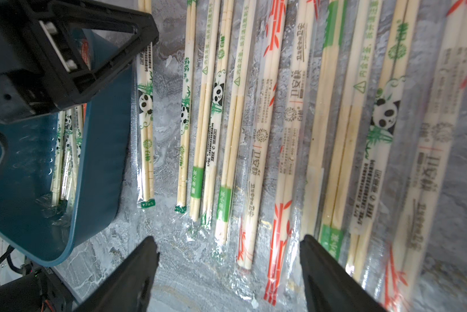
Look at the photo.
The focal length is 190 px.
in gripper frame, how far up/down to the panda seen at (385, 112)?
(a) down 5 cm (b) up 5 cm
(b) up 5 cm
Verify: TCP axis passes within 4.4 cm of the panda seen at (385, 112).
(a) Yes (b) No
(b) No
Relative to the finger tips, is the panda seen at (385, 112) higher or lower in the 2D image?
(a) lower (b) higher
(b) higher
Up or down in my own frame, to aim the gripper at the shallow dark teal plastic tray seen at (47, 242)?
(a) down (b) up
(a) down
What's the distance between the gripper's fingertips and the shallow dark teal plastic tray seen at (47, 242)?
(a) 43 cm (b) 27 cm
(b) 27 cm
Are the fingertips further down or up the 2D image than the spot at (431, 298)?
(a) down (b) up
(b) up
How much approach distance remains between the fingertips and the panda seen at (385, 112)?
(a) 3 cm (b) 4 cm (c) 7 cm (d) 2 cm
(b) 4 cm
